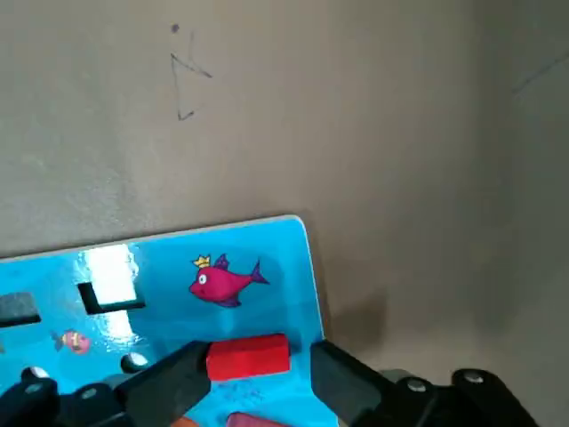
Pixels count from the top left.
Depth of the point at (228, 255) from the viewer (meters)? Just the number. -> 0.133
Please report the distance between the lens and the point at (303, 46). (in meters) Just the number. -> 0.116
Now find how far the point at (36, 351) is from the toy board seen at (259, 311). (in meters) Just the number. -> 0.099
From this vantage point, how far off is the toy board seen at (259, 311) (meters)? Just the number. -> 0.139
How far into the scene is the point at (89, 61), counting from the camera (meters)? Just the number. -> 0.120
